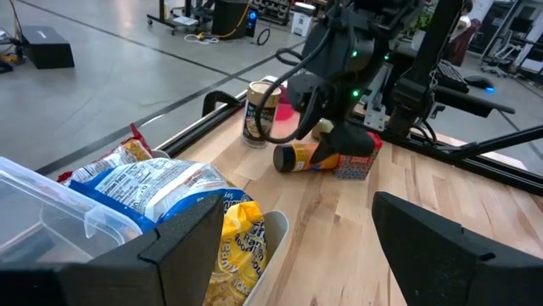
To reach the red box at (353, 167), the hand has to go right.
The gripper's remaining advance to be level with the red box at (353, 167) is 0.355 metres.
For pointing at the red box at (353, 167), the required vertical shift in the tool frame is down.
